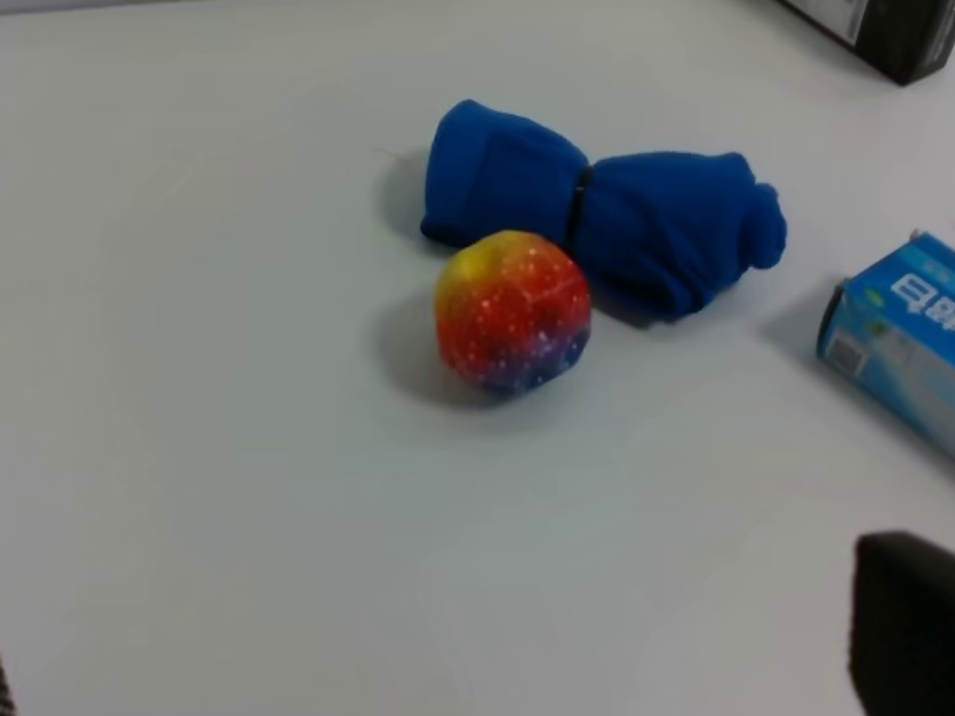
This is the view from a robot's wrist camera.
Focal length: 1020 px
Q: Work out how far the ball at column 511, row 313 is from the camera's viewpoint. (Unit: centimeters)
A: It's about 39.1 cm away.
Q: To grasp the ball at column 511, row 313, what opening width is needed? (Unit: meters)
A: Probably around 0.062 m.
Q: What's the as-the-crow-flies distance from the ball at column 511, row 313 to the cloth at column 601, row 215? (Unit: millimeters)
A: roughly 77 mm
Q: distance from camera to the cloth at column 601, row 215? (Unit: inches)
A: It's roughly 17.3 in from the lens.
